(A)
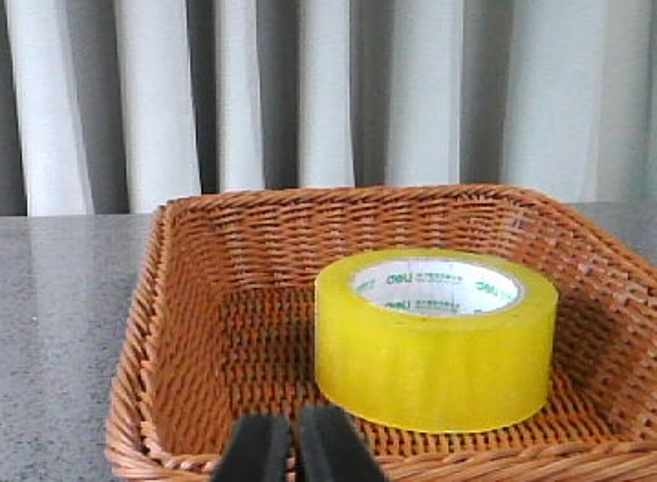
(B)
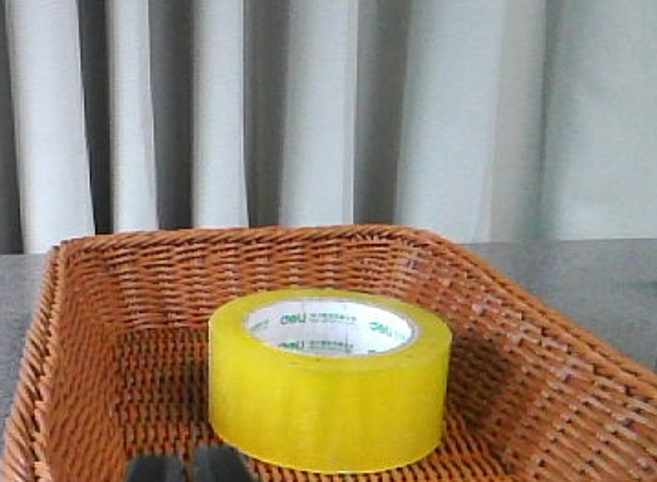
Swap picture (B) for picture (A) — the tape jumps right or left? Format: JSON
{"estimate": "right"}

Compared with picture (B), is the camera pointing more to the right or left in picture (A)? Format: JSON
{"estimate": "left"}

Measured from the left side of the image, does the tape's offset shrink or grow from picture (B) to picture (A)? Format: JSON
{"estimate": "grow"}

